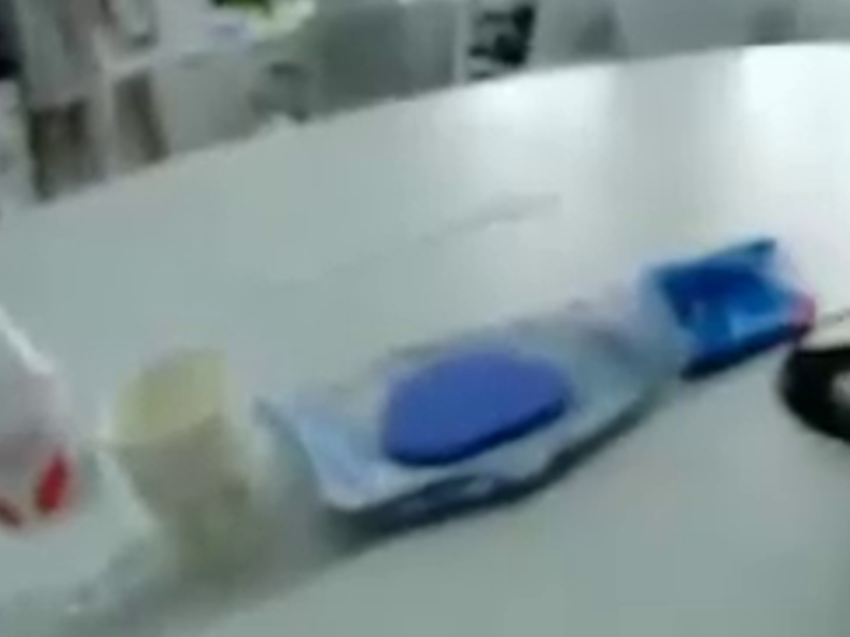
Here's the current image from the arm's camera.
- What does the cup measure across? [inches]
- Approximately 2.3 inches
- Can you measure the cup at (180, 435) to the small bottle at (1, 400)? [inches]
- Approximately 2.9 inches
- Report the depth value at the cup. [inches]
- Approximately 11.3 inches
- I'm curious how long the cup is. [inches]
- Approximately 3.9 inches
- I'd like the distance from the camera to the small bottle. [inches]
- Approximately 9.9 inches
